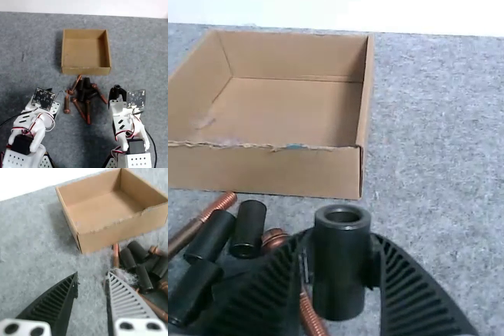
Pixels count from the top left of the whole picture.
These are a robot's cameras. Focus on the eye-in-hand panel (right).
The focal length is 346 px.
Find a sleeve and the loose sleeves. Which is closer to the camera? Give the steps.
Sleeve: at (333, 274), depth ≈ 11.7 cm
Loose sleeves: at (247, 228), depth ≈ 21.3 cm
Depths: 11.7 < 21.3
Closer: sleeve
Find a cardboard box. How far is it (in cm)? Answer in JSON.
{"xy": [249, 169], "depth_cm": 22.5}
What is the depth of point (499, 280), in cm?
20.3
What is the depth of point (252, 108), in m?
0.316
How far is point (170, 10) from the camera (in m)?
0.440
